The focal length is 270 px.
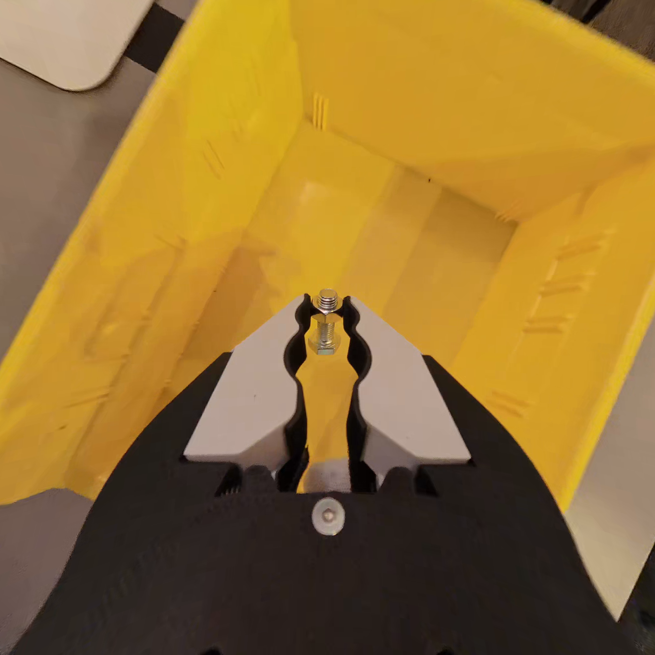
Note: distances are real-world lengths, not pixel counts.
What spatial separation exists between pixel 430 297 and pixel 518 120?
0.365 ft

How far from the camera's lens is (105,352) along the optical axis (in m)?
0.14

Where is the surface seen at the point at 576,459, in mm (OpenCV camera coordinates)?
(97, 51, 107)

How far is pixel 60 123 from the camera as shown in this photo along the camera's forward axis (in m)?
0.21

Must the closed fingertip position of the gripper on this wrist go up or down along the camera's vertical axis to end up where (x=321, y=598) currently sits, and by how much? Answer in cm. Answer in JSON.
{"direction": "down", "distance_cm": 5.5}

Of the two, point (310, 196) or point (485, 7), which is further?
point (310, 196)

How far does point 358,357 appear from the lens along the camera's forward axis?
104mm

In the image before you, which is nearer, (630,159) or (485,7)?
(485,7)

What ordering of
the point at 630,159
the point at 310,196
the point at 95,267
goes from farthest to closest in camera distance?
the point at 310,196 > the point at 630,159 > the point at 95,267

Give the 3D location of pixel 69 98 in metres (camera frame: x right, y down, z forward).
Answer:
(-0.195, -0.174, 0.208)

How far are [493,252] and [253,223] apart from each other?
0.611 ft

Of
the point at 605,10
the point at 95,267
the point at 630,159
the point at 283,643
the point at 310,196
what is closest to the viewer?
the point at 283,643

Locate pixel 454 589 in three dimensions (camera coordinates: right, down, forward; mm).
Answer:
(19, 40, 42)

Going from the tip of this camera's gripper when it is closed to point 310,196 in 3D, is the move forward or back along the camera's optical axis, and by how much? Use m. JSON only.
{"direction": "forward", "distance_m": 0.058}

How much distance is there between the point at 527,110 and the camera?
0.465 ft

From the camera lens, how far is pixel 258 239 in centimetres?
20.8

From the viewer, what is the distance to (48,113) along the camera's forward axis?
20.7cm

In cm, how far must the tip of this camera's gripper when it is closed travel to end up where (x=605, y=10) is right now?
249.1

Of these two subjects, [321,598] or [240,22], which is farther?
[240,22]

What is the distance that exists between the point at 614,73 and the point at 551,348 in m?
0.12

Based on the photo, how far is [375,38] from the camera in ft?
0.46

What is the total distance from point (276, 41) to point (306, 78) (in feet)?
0.12

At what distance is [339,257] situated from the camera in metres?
0.21

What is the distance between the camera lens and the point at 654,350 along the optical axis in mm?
215

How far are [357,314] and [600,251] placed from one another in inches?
5.03

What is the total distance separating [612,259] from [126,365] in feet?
0.83

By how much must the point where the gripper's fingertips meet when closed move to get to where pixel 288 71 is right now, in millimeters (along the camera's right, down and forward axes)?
(-24, -142, 15)
